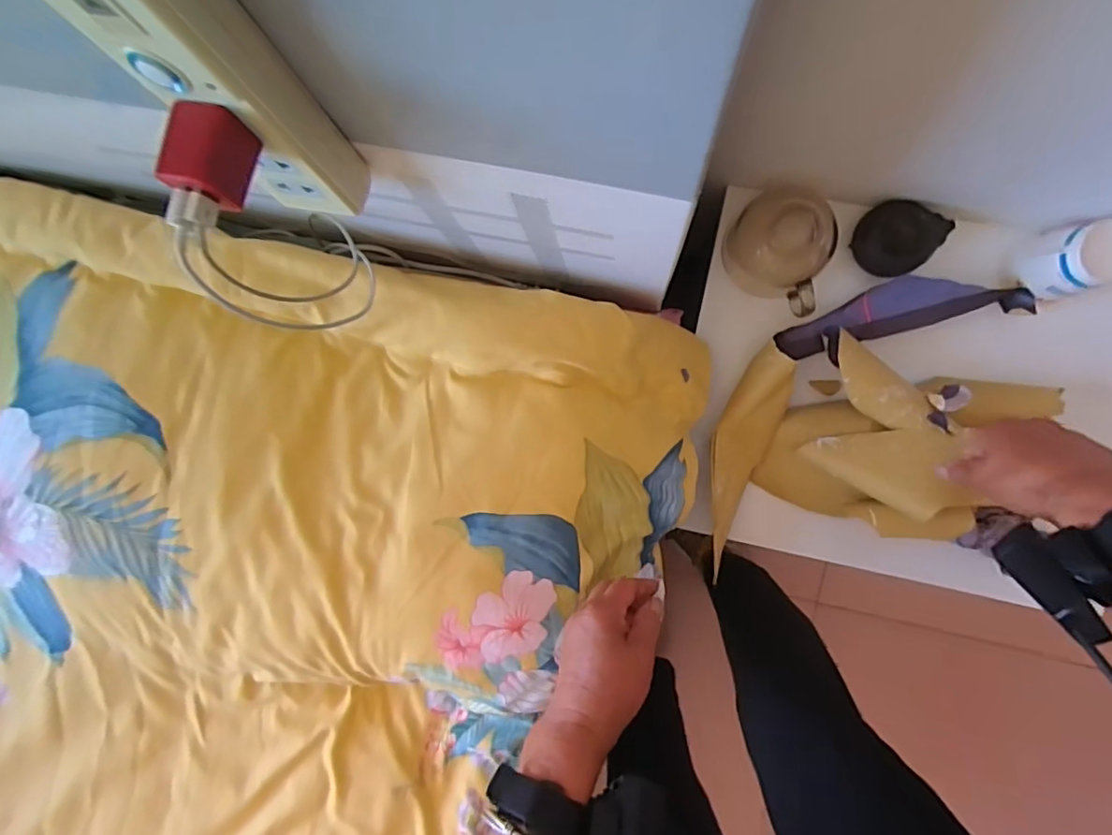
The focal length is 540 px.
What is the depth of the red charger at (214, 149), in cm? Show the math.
Opposite edges: (162, 137), (256, 168)
Physical size ≈ 4.7 cm
Size in the image = √((256 - 162)² + (168 - 137)²) = 99 px
Distance = focal length × physical size / size in the image = 540 × 4.7 / 99 = 25.6 cm
